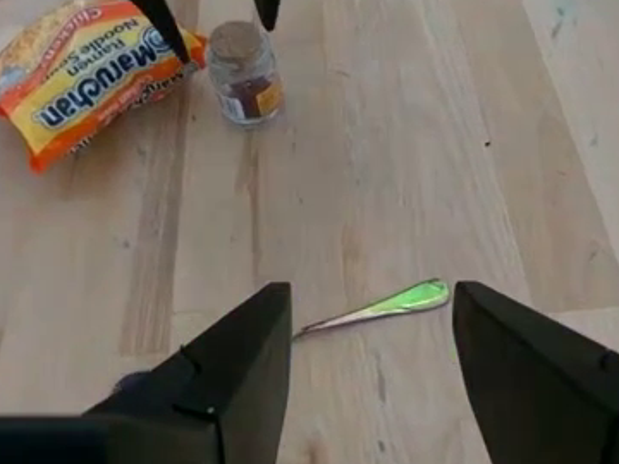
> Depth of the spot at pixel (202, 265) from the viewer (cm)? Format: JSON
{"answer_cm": 31.3}
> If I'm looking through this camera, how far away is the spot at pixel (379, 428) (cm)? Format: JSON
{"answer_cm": 26.1}
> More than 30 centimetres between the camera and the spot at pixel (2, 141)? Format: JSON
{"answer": true}
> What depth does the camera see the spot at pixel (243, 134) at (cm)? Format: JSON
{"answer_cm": 35.5}
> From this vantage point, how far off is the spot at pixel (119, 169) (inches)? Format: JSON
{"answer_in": 13.9}
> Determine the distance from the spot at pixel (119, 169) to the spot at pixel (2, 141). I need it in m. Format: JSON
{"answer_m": 0.094}
